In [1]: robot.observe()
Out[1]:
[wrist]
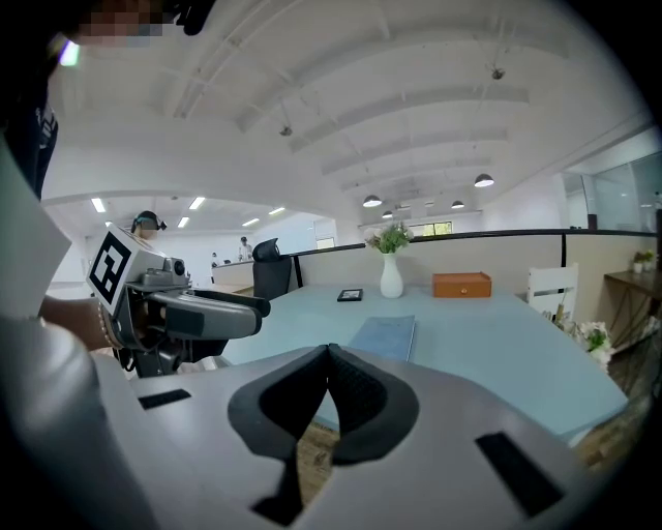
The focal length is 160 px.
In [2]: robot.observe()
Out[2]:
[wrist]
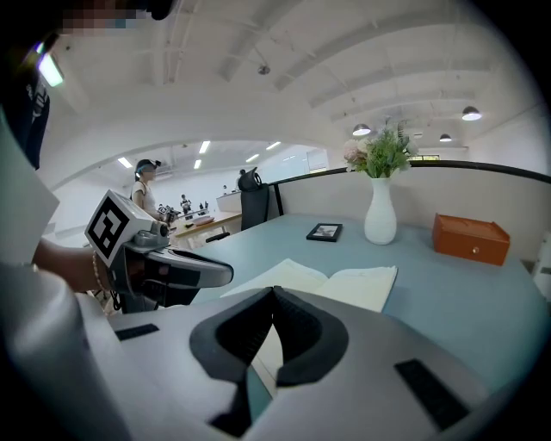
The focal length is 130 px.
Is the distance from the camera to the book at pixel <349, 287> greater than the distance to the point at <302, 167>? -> No.
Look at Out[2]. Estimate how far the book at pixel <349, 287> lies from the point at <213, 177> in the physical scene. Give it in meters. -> 5.72 m or so.
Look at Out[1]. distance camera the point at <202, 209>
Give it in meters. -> 3.74 m.
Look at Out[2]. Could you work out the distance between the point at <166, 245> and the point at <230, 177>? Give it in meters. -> Straight line: 5.67 m.
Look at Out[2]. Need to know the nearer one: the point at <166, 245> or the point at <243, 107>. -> The point at <166, 245> is nearer the lens.
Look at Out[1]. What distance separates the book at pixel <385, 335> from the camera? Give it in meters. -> It's roughly 0.38 m from the lens.
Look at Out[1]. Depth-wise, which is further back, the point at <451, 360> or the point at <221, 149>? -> The point at <221, 149> is the farther one.
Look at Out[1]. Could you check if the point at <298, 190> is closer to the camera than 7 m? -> Yes.
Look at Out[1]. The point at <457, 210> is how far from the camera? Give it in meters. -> 4.59 m.
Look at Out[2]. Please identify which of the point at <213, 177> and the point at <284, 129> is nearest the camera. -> The point at <284, 129> is closer to the camera.
